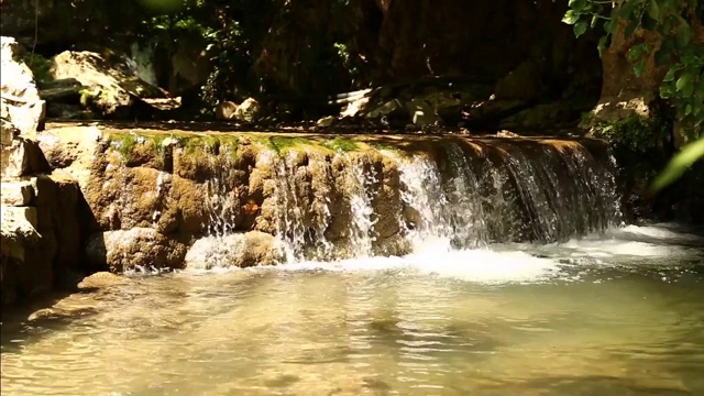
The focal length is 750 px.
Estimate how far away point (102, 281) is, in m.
6.23
